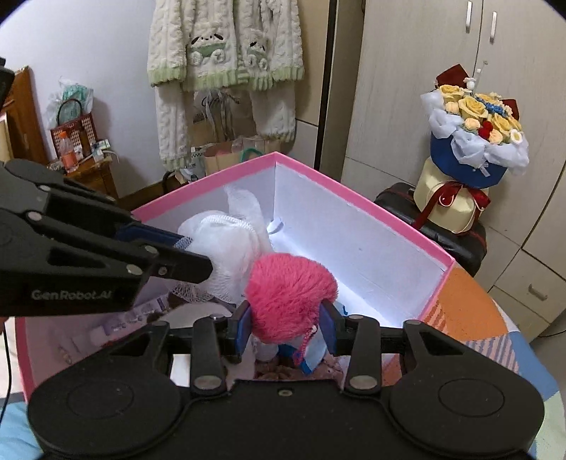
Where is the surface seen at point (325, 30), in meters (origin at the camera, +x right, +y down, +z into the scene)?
(0.157, -0.821, 0.742)

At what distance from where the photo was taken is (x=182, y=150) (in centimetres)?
87.7

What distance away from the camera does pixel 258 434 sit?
0.042m

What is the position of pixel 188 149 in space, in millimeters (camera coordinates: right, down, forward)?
(-363, -371, 909)

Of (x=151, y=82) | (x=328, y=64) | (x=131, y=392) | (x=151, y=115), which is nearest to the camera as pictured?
(x=131, y=392)

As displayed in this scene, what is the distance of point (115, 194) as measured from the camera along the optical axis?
3.210 ft

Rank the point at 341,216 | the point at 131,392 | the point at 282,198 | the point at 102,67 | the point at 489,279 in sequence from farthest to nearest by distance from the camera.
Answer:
the point at 102,67
the point at 489,279
the point at 282,198
the point at 341,216
the point at 131,392

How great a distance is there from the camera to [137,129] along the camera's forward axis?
117.7 centimetres

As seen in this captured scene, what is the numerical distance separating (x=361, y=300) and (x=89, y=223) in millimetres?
254

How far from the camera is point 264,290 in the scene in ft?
0.467

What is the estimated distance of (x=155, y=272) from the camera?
123 millimetres

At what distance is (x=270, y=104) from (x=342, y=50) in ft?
1.254

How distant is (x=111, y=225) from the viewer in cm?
13.6

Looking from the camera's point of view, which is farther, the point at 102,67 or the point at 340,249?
the point at 102,67

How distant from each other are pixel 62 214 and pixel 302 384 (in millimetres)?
146

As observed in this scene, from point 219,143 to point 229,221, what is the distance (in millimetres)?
1046

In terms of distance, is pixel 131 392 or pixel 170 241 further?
pixel 170 241

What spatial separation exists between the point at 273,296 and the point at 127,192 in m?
1.581

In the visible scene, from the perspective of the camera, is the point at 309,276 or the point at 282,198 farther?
the point at 282,198

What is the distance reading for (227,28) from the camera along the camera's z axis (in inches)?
24.19

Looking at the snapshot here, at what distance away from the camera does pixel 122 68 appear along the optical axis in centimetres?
89.7

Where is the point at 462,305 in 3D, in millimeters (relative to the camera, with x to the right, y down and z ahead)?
(233, 76, 283)

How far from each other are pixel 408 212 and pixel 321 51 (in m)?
0.712
